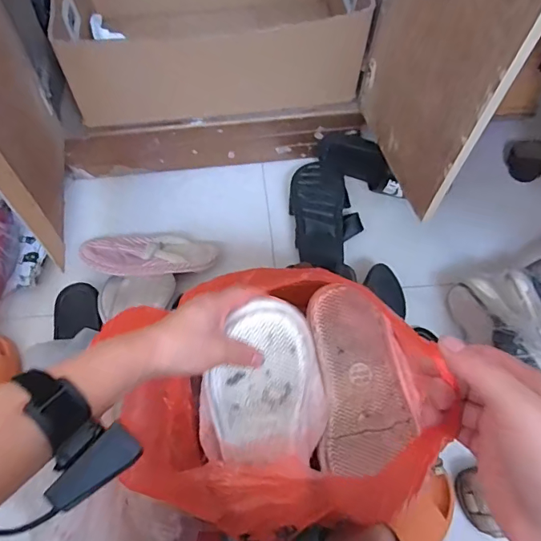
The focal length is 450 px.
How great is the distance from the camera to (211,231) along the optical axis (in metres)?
0.913

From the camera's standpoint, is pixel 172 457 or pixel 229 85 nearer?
pixel 172 457

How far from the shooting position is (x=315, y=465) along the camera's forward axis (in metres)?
0.507

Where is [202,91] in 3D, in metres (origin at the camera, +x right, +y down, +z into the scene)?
(-0.124, -0.323, 0.809)

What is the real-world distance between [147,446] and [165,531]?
10.1cm

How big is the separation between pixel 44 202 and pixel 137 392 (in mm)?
331

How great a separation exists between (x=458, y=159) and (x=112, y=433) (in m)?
0.526

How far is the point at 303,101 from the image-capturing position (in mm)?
818

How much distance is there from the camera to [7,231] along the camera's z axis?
0.809 m

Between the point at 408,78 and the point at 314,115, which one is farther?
the point at 314,115

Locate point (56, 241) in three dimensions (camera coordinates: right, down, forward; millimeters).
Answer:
(-314, -42, 637)

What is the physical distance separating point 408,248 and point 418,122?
0.451 meters

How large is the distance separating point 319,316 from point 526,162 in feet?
1.965

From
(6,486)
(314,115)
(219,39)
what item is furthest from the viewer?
(314,115)

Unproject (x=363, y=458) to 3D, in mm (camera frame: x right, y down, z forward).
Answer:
(97, 200, 493)

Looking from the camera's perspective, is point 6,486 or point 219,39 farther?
point 219,39

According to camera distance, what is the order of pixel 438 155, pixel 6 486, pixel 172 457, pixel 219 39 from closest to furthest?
pixel 6 486 < pixel 172 457 < pixel 438 155 < pixel 219 39

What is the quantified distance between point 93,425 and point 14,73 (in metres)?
0.529

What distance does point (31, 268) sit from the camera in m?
0.777

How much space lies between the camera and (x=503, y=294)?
2.442ft

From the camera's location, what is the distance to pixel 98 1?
89.4cm

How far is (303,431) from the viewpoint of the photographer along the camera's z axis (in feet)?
1.580

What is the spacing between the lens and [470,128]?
0.564 m
